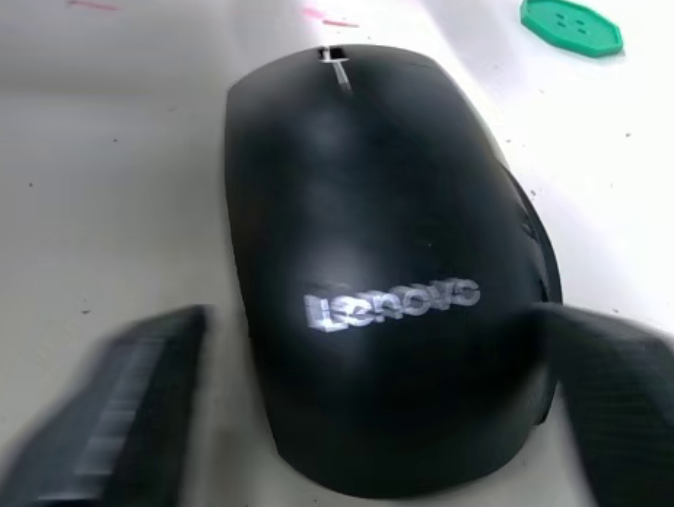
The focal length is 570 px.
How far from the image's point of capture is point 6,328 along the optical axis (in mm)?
108

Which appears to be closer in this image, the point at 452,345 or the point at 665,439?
the point at 665,439

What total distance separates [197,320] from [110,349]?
26 millimetres

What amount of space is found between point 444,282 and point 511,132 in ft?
0.370

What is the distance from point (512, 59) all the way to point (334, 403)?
18.6cm

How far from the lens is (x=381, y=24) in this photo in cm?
23.0

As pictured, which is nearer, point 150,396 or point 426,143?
point 150,396

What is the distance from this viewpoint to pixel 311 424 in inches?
3.83

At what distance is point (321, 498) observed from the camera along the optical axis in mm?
99

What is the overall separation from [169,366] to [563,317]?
6.6cm

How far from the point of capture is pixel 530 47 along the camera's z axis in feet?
0.810

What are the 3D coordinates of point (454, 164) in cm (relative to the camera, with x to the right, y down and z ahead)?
(2.3, -1.8, 11.6)

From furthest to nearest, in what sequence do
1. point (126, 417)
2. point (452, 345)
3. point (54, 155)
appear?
point (54, 155) → point (452, 345) → point (126, 417)

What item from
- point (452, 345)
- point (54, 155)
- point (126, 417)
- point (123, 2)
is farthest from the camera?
point (123, 2)

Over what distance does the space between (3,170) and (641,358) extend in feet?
0.456

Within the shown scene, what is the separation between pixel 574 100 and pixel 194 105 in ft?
0.466

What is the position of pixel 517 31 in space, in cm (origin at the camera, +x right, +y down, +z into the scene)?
(7.8, -9.6, 25.5)

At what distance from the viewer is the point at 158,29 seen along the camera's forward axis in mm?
193

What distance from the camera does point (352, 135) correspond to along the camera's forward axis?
0.115 m

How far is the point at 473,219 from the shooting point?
0.356 ft

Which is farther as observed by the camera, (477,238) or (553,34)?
(553,34)

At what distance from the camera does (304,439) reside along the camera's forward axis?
99mm

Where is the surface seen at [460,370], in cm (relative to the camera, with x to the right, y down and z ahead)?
(2.0, 1.9, 9.5)
